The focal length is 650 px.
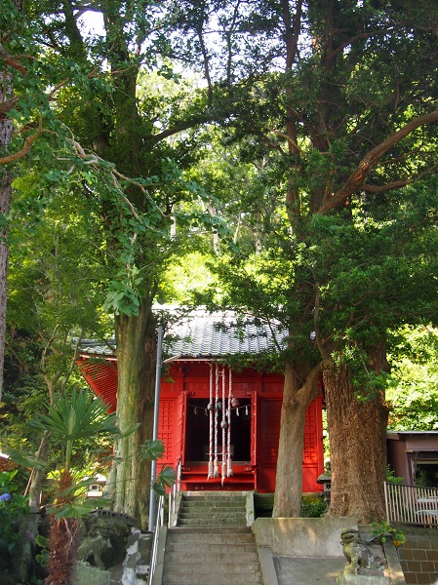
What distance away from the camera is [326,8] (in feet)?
47.8

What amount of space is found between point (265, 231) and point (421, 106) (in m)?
4.49

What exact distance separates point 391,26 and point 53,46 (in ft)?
23.5

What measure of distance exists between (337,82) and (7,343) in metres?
11.0

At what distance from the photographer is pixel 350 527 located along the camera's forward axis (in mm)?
10156

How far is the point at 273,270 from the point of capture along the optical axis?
13.4 metres

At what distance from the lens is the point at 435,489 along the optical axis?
13.6m

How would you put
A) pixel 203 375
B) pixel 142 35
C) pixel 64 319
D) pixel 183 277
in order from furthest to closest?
pixel 183 277 → pixel 203 375 → pixel 64 319 → pixel 142 35

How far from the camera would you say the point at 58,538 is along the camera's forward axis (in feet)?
26.5

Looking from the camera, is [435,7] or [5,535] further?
[435,7]

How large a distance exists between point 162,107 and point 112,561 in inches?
411

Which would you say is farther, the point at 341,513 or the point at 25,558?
the point at 341,513

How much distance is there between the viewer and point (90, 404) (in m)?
8.15

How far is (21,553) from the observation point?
9930 millimetres

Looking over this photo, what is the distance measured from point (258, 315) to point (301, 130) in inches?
196

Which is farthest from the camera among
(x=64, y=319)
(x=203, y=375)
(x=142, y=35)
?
(x=203, y=375)

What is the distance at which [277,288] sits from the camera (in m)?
13.3

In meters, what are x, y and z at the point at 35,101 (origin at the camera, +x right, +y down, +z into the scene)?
(-2.07, -2.16, 7.36)

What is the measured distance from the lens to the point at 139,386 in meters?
14.3

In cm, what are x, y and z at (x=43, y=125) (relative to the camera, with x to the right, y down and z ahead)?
(-214, -204, 795)

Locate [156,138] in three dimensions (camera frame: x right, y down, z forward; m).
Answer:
(-1.52, -3.74, 15.83)

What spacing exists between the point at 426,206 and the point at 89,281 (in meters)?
7.51

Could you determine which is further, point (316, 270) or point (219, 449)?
point (219, 449)
